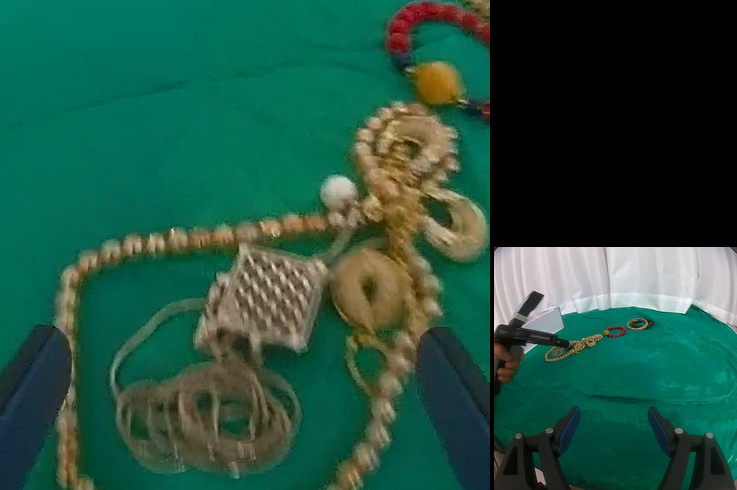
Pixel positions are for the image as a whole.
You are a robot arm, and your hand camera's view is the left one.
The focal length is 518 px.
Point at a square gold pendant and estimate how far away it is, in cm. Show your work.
Location: (267, 299)
Opposite edges: (209, 293), (319, 311)
Apparent size = √((319 - 209)² + (311 - 293)²) = 111 px
Physical size ≈ 3.0 cm
Distance from the camera = focal length · physical size / apparent size = 518 · 3.0 / 111 = 14.0 cm
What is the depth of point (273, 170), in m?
0.170
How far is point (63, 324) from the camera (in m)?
0.136
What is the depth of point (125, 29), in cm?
20.6
